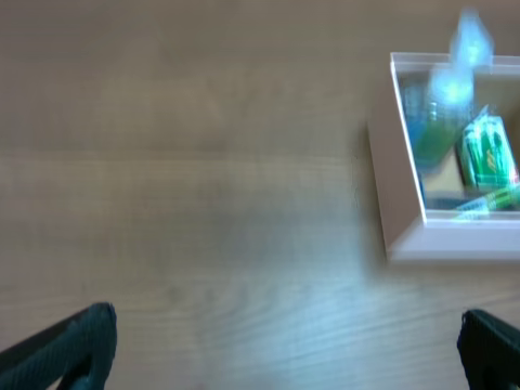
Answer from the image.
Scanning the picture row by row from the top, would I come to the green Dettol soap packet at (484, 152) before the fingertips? Yes.
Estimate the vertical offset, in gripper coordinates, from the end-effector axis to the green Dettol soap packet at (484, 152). It's 62 mm down in the gripper's frame.
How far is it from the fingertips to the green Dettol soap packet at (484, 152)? It measures 399 mm.
